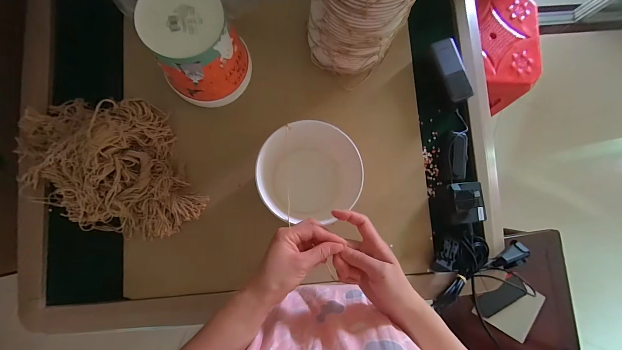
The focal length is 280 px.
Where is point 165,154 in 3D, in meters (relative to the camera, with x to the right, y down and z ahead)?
(-0.280, -0.039, 0.537)

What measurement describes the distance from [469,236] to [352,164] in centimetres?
28.0

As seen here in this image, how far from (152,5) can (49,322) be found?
0.577 meters

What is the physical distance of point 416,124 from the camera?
58.8 cm

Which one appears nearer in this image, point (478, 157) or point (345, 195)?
point (345, 195)

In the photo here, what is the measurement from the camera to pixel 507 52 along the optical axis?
2.721ft

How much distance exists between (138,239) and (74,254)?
0.143m

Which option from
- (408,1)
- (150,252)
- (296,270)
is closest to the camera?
(296,270)

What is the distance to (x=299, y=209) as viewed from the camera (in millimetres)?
537

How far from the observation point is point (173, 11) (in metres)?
0.421

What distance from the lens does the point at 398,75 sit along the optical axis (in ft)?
1.947

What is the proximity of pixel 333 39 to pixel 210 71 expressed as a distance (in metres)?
0.214

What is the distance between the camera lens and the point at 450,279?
0.542m

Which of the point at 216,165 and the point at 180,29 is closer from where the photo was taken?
the point at 180,29

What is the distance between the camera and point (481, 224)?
22.47 inches

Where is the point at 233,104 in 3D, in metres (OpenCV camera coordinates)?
(-0.164, -0.150, 0.592)

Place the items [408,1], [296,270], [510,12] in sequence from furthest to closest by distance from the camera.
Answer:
[510,12] → [408,1] → [296,270]

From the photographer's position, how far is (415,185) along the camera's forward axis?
0.575 m

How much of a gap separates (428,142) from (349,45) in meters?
0.265

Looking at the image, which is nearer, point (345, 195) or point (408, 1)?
point (408, 1)

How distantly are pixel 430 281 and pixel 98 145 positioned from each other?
0.637 meters

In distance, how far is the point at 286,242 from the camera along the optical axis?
334 mm

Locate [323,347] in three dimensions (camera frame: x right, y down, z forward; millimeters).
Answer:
(15, 197, 319)
